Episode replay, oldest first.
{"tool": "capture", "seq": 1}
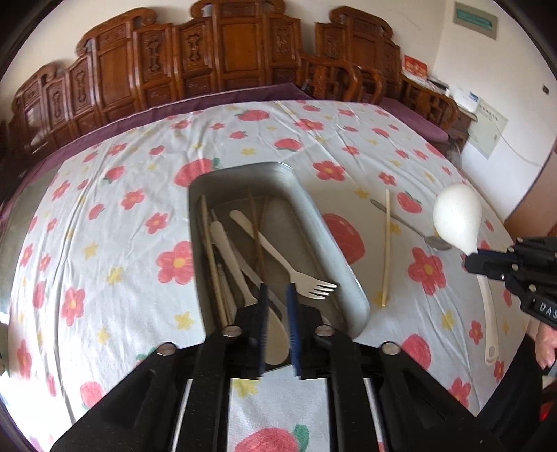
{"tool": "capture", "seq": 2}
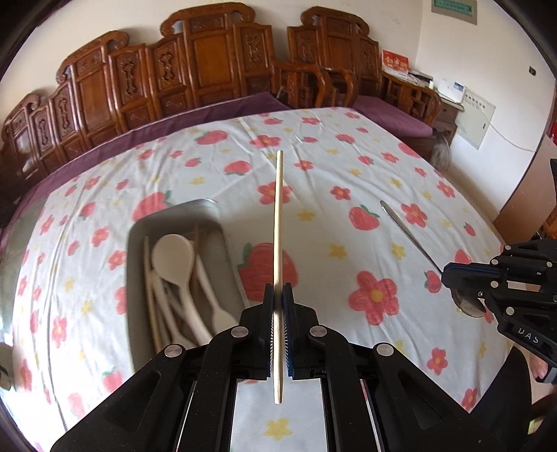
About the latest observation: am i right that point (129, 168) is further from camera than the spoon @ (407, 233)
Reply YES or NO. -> YES.
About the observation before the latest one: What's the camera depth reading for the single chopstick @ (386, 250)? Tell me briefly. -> 24.4 centimeters, roughly.
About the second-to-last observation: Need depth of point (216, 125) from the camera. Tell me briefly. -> Maybe 41.7 centimeters.
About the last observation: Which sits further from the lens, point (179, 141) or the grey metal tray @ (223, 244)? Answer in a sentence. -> The more distant is point (179, 141).
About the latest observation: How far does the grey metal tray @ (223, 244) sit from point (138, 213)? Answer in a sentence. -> I get 18.2 centimeters.
